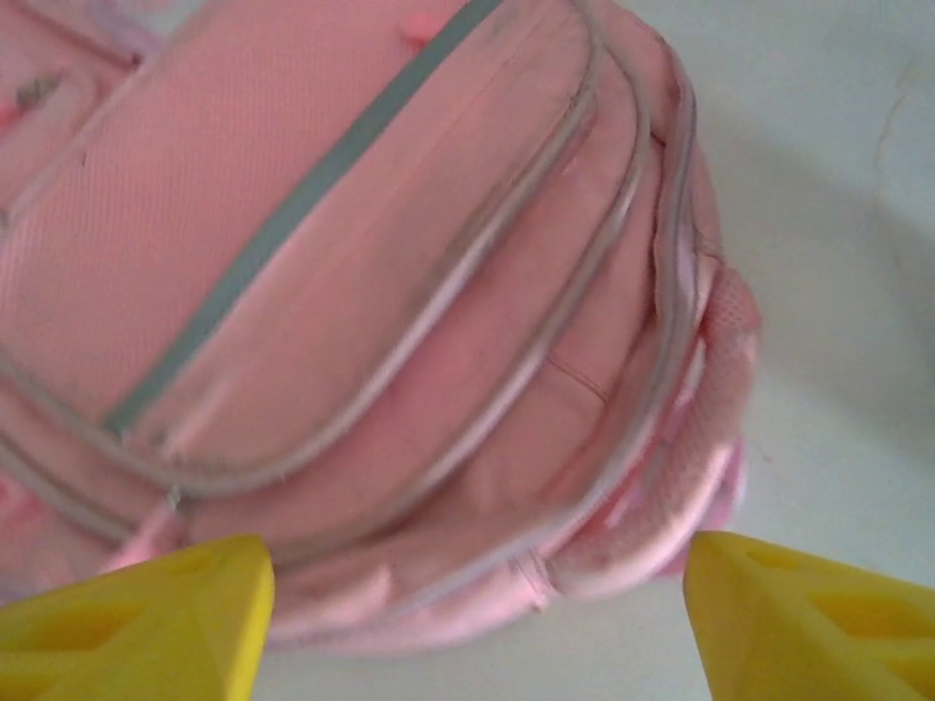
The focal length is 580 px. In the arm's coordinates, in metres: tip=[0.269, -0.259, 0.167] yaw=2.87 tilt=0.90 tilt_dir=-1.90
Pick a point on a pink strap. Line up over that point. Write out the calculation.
Pink strap: at (602, 562)
Where the gripper would land: (462, 581)
Offset right in the image ≈ 0.043 m
Offset up in the image ≈ 0.005 m
Image right, in the arm's axes = (cos(yaw), sin(yaw)) = (cos(2.87), sin(2.87)) = (-0.963, 0.268)
Image up, in the arm's axes = (-sin(yaw), cos(yaw)) = (-0.268, -0.963)
Move = offset right × image right + offset up × image up = 0.043 × (-0.963, 0.268) + 0.005 × (-0.268, -0.963) = (-0.043, 0.007) m
New position = tip + move = (0.269, -0.259) + (-0.043, 0.007) = (0.226, -0.252) m
Distance to move = √((-0.043)² + 0.007²) = 0.044 m
Already lined up (within 0.02 m)? 0.044 ≥ 0.02, so no
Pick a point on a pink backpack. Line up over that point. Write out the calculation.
Pink backpack: at (371, 291)
Where the gripper would land: (462, 581)
Offset right in the image ≈ -0.030 m
Offset up in the image ≈ 0.084 m
Image right, in the arm's axes = (cos(yaw), sin(yaw)) = (cos(2.87), sin(2.87)) = (-0.963, 0.268)
Image up, in the arm's axes = (-sin(yaw), cos(yaw)) = (-0.268, -0.963)
Move = offset right × image right + offset up × image up = -0.030 × (-0.963, 0.268) + 0.084 × (-0.268, -0.963) = (0.006, -0.089) m
New position = tip + move = (0.269, -0.259) + (0.006, -0.089) = (0.275, -0.348) m
Distance to move = √(0.006² + (-0.089)²) = 0.089 m
Already lined up (within 0.02 m)? 0.089 ≥ 0.02, so no
